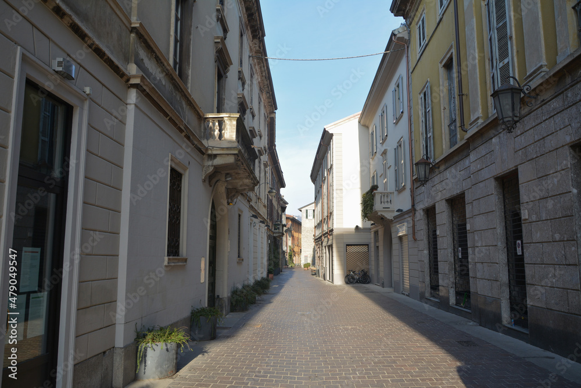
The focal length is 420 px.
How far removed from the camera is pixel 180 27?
832 cm

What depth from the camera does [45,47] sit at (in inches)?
153

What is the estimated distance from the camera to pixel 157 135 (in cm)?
667

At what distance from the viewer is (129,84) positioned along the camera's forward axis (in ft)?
18.5

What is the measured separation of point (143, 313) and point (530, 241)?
6.66 metres

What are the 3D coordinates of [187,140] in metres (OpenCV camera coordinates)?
(-2.05, -1.07, 8.33)

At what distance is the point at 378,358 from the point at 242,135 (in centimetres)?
635

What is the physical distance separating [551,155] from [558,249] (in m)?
1.55

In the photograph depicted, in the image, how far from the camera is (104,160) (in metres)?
5.01

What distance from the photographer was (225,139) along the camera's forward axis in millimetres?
9414

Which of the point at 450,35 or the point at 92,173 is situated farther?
the point at 450,35

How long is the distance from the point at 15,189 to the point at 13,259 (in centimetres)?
60

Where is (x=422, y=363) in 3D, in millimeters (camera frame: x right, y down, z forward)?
(2035, 2624, 6434)

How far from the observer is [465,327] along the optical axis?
949cm

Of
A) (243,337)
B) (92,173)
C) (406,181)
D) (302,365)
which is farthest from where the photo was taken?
(406,181)

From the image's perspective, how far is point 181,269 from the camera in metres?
7.85

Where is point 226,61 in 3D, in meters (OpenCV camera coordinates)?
(-1.81, -3.71, 11.70)

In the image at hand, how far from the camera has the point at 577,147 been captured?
6336mm

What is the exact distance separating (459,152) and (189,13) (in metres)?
7.55

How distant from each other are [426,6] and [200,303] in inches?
481

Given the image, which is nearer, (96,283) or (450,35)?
(96,283)

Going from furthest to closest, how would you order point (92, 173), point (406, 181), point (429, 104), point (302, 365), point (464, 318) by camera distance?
point (406, 181), point (429, 104), point (464, 318), point (302, 365), point (92, 173)

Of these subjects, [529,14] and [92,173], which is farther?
[529,14]
